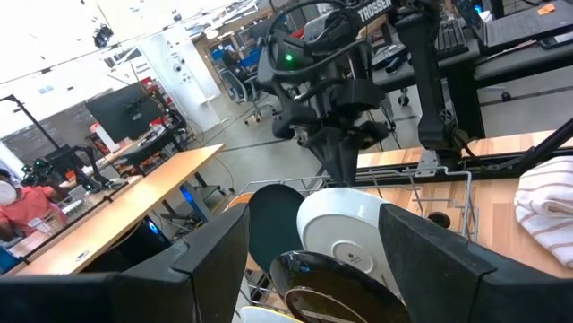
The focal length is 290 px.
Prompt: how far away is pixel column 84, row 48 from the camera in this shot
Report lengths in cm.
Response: 406.9 cm

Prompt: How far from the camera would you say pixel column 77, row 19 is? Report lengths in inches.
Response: 157.4 in

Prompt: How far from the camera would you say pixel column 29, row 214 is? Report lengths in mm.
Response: 2165 mm

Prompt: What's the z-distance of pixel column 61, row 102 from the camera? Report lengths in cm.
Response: 382.5 cm

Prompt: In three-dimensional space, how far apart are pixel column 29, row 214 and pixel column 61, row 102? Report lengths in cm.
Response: 231.6 cm

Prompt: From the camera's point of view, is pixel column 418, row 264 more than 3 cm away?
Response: yes

